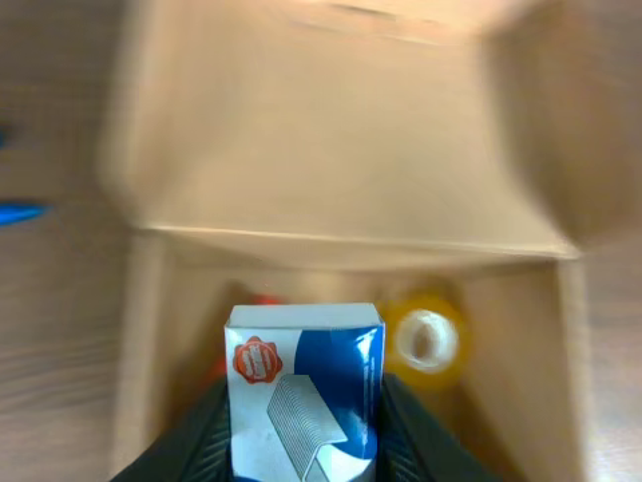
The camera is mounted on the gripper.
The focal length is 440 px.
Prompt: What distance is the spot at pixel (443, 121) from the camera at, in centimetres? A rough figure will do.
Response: 21 cm

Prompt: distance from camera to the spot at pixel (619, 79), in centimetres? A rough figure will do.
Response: 36 cm

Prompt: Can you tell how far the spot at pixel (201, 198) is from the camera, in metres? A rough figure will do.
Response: 0.17 m

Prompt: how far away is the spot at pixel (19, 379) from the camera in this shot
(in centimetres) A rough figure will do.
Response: 23 cm

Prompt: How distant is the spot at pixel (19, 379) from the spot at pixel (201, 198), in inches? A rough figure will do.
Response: 6 in

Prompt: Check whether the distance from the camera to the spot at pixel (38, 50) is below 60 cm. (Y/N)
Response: Y

